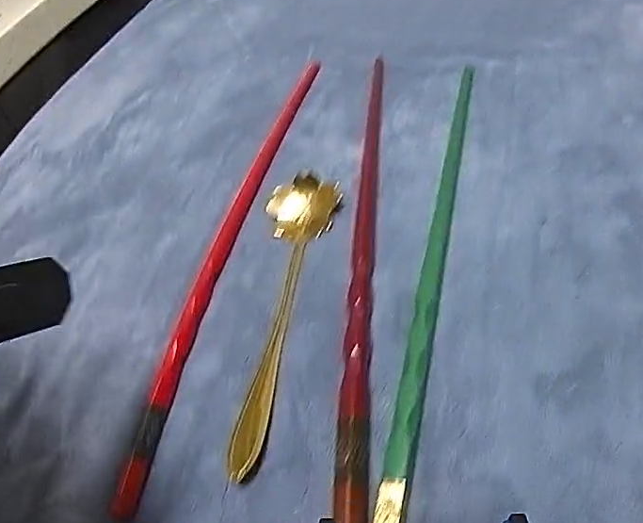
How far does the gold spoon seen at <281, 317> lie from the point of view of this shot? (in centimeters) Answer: Roughly 19.8 cm from the viewpoint.
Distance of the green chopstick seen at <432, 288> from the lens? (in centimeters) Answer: 18.5 cm, roughly.
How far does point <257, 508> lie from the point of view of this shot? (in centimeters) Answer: 15.5 cm or so.
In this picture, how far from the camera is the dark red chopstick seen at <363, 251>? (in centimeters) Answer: That's 20.3 cm.
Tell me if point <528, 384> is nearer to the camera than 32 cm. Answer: yes
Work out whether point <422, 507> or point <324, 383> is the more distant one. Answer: Point <324, 383> lies farther out.
